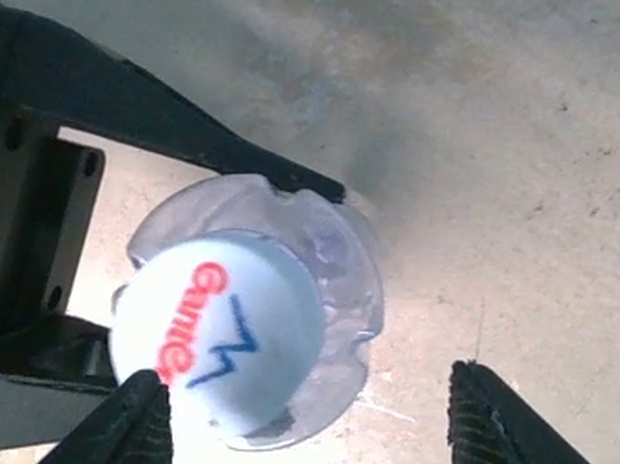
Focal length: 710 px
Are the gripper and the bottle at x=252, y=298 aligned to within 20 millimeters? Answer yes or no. Yes
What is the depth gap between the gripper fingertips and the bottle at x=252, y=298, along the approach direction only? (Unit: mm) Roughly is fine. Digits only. 20
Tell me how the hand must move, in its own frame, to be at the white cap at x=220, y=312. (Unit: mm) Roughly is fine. 14 left, 0 up and 19 forward
